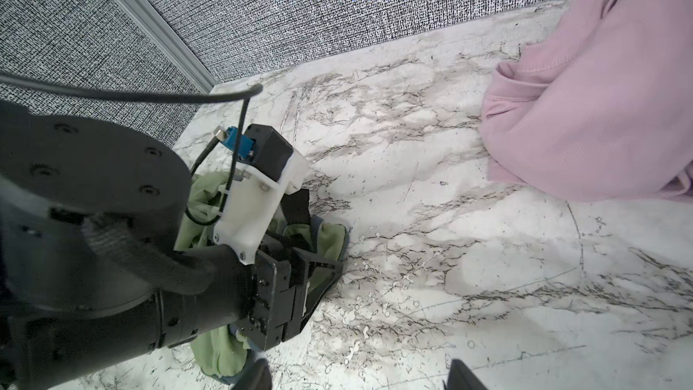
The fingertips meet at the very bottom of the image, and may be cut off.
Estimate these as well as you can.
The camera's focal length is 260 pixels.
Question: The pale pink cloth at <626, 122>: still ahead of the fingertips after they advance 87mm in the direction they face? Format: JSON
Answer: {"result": true}

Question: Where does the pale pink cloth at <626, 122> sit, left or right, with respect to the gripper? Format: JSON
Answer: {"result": "right"}

